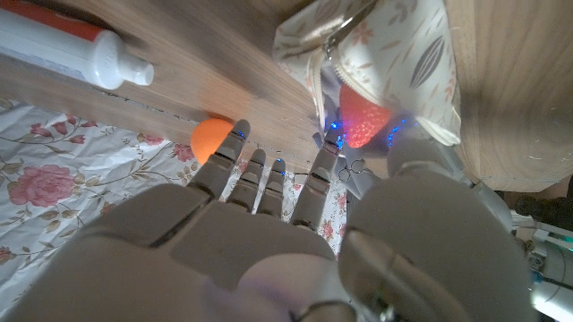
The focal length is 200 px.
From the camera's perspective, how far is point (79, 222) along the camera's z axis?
432 mm

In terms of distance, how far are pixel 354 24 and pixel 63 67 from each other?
179 mm

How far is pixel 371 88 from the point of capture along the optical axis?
0.323 ft

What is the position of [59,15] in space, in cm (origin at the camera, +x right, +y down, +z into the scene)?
(-14.2, -8.7, 12.4)

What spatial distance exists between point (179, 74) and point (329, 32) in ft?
0.515

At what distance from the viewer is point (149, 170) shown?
51.4cm

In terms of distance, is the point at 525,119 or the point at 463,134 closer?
the point at 525,119

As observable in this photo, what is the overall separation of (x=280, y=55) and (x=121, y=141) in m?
0.536

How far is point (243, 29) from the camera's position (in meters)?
0.126

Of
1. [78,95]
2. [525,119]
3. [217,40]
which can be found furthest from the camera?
[78,95]

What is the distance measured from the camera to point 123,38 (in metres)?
0.148

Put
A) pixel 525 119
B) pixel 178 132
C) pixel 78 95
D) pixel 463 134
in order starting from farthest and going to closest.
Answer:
pixel 178 132 > pixel 78 95 > pixel 463 134 > pixel 525 119

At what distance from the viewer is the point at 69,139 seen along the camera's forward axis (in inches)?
16.40

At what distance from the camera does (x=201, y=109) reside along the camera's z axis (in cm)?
27.0

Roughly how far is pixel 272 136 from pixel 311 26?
0.843 ft

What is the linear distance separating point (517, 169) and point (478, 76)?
1.071 ft

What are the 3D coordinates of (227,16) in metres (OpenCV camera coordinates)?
(-0.036, -0.082, 0.117)

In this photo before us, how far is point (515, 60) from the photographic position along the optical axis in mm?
121

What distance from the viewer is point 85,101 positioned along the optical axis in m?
0.307

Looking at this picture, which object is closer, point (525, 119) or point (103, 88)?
point (525, 119)

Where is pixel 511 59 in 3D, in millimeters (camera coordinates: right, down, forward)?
(133, -60, 121)

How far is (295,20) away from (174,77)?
14.6cm

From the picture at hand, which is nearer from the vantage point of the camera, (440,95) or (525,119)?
(440,95)
